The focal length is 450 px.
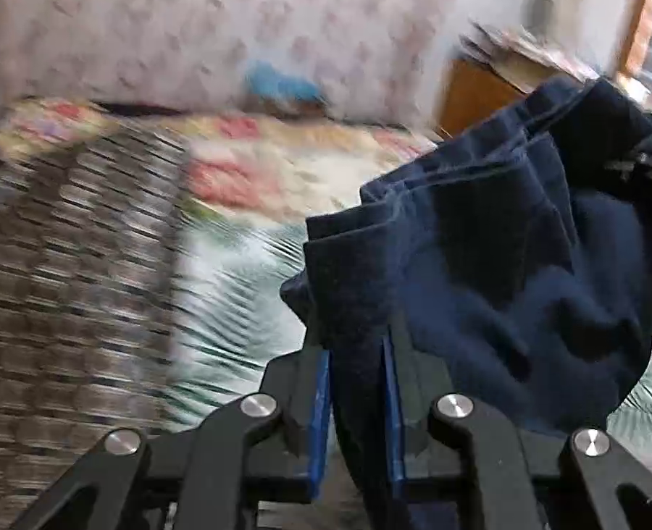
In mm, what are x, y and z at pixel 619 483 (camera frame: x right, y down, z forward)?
(46, 37, 54)

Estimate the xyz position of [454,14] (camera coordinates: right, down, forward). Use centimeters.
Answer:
(64.5, -125.7, 193.5)

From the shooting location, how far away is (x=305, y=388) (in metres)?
0.087

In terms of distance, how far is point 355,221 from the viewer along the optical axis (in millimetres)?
106

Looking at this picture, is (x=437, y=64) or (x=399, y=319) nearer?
(x=399, y=319)

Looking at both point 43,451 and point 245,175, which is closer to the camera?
point 43,451

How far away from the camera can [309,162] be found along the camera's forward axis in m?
1.211

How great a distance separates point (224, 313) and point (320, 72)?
1.862 meters

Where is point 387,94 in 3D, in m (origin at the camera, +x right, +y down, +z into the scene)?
(0.300, -0.844, 2.089)

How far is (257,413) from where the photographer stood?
7.9 cm

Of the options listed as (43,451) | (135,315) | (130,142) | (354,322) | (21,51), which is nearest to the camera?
(354,322)

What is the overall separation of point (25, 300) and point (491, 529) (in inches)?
8.61

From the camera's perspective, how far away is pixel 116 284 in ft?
0.682

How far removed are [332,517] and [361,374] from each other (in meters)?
0.162

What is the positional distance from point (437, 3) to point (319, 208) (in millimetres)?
1502

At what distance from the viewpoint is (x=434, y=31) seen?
1941 mm

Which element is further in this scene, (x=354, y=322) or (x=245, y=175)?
(x=245, y=175)

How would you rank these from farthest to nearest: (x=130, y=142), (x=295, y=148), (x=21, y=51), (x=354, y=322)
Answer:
1. (x=21, y=51)
2. (x=295, y=148)
3. (x=130, y=142)
4. (x=354, y=322)

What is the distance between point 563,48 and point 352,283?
88.59 inches

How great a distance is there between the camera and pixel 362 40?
6.197 ft

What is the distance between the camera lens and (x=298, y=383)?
8.9 cm

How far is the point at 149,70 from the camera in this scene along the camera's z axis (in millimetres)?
1701
